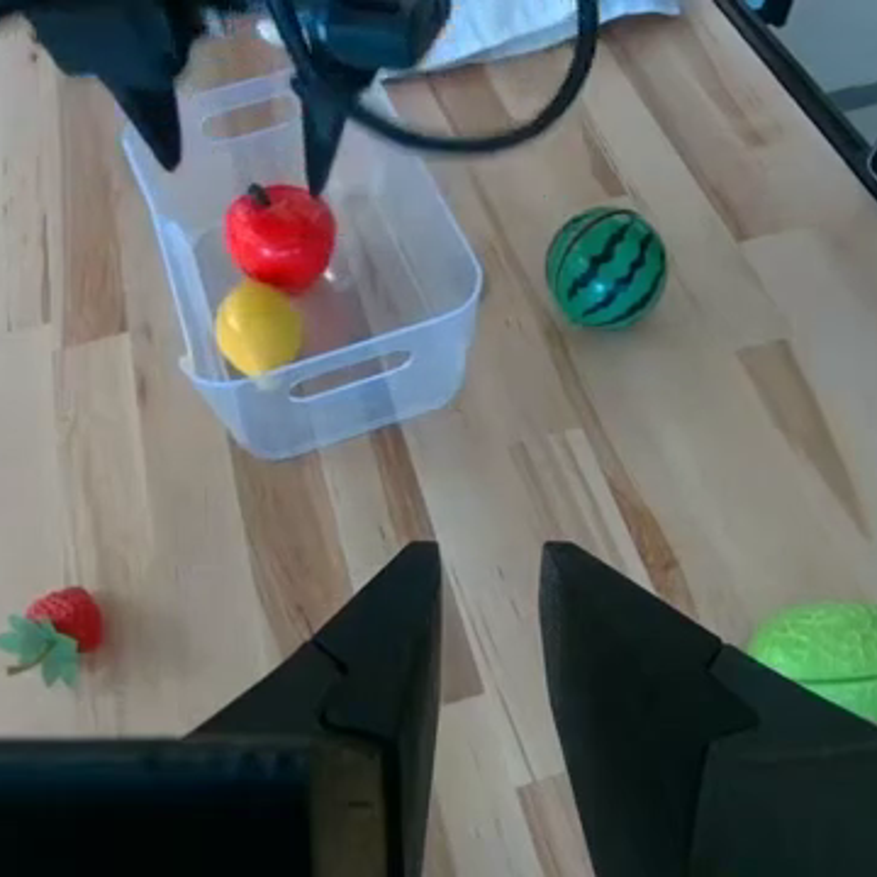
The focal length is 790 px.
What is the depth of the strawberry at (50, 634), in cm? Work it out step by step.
True span ≈ 3.6 cm
Endpoints: (31, 606), (77, 675)
Apparent span = √((77 - 31)² + (675 - 606)²) = 83 px
Distance = focal length · true span / apparent span = 790 · 3.6 / 83 = 34.3 cm
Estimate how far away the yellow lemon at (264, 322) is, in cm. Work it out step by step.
True span ≈ 4.3 cm
Endpoints: (228, 359), (288, 299)
Apparent span = √((288 - 228)² + (359 - 299)²) = 85 px
Distance = focal length · true span / apparent span = 790 · 4.3 / 85 = 40.0 cm
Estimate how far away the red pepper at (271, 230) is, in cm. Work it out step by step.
True span ≈ 5.8 cm
Endpoints: (227, 213), (331, 254)
Apparent span = √((331 - 227)² + (254 - 213)²) = 112 px
Distance = focal length · true span / apparent span = 790 · 5.8 / 112 = 40.9 cm
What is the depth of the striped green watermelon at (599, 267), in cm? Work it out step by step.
True span ≈ 6.0 cm
Endpoints: (546, 267), (666, 267)
Apparent span = 666 - 546 = 120 px
Distance = focal length · true span / apparent span = 790 · 6.0 / 120 = 39.5 cm
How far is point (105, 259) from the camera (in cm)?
47.8
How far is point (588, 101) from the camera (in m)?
0.528
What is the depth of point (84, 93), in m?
0.559
